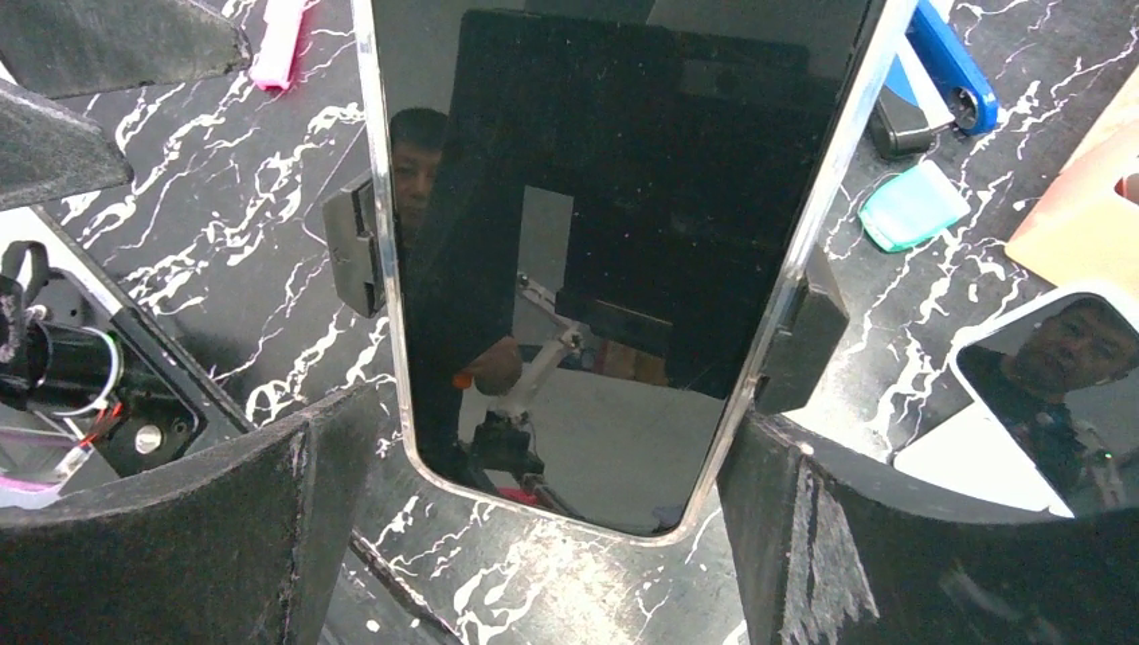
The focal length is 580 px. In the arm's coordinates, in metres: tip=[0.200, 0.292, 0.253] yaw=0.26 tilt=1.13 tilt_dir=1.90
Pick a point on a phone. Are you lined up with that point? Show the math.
Phone: pixel (614, 140)
Where the gripper would land if lowered straight down: (539, 397)
Offset right in the picture: about 0.026 m
Offset up in the picture: about 0.027 m
Picture right, in the arm's axes = (cos(yaw), sin(yaw)) = (cos(0.26), sin(0.26)) = (0.966, 0.257)
Picture up, in the arm's axes = (-sin(yaw), cos(yaw)) = (-0.257, 0.966)
Move = offset right * picture right + offset up * picture up = 0.026 * (0.966, 0.257) + 0.027 * (-0.257, 0.966) = (0.018, 0.033) m
Goal = tip + move = (0.200, 0.292) + (0.018, 0.033) = (0.218, 0.325) m
Distance to move = sqrt(0.018^2 + 0.033^2) = 0.038 m
Lined up (within 0.02 m)? 0.038 >= 0.02, so no
